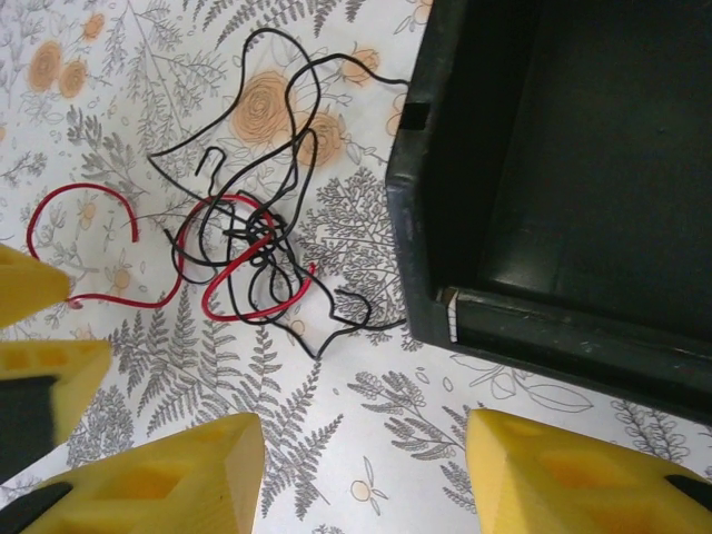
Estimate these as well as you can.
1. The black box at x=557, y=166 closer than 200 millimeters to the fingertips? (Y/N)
Y.
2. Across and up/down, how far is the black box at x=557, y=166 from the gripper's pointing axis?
Right by 73 millimeters; up by 38 millimeters.
